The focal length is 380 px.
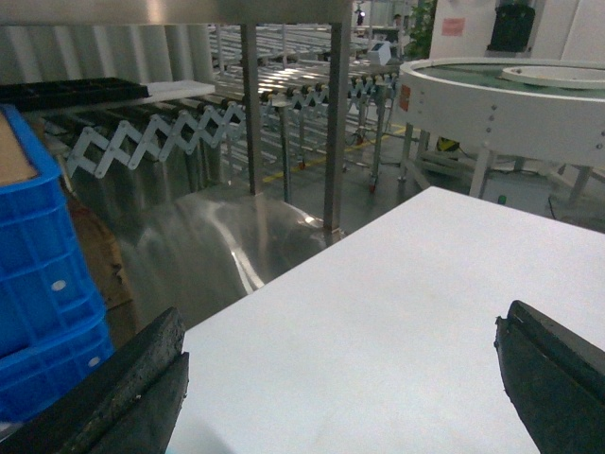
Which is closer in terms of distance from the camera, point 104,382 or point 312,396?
point 104,382

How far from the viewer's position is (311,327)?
47.4 centimetres

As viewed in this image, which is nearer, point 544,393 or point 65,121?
point 544,393

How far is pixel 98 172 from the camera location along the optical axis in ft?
3.912

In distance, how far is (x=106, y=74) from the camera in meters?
1.706

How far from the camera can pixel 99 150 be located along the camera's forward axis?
121.8 centimetres

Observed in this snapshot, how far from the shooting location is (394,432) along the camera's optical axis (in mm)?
356

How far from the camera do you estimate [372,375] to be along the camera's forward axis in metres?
0.412

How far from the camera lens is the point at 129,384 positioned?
77 millimetres

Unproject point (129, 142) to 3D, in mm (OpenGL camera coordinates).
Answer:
(-601, 313, -1269)

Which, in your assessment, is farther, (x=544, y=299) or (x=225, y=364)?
(x=544, y=299)

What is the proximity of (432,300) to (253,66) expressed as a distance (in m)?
0.986

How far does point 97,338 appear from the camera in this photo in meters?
0.413

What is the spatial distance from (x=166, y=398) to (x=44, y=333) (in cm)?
37.0

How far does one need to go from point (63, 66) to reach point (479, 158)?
5.882 feet

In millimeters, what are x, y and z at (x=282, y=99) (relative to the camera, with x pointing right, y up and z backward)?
(-120, 598, -1669)

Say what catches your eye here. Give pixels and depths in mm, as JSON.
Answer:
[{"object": "shelf", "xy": [331, 113], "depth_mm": 1036}]

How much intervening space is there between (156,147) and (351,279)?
1.017 meters
